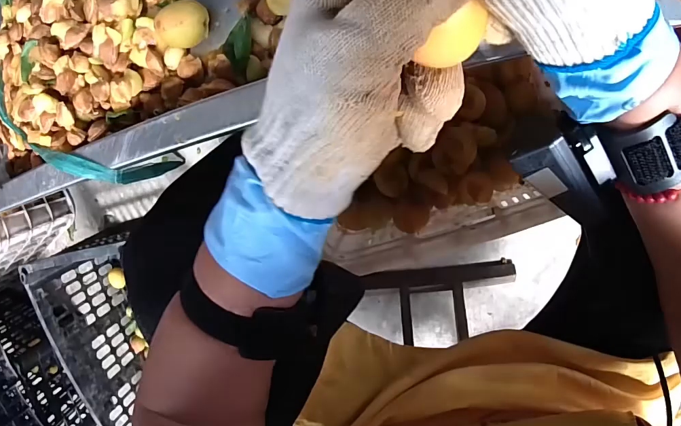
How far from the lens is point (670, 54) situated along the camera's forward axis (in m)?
0.114

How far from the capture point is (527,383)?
0.294m

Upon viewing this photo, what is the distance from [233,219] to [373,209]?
40.5 cm

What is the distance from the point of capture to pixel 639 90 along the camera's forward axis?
0.125m

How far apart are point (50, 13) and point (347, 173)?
14.54 inches

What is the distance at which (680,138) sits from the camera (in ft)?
0.423

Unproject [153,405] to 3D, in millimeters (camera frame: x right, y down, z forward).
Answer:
(-122, 126, 231)

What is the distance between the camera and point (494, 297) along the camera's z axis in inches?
30.22

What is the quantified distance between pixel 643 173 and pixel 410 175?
0.401 meters

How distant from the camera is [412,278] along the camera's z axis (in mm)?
751

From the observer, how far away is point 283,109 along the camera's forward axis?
0.166 meters

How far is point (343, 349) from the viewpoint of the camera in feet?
1.182

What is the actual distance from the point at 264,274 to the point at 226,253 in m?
0.021

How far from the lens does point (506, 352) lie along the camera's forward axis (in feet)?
1.047

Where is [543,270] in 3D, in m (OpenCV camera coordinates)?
(0.379, 0.117, 0.719)

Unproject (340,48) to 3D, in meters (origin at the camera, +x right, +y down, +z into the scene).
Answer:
(-0.001, -0.060, 0.145)
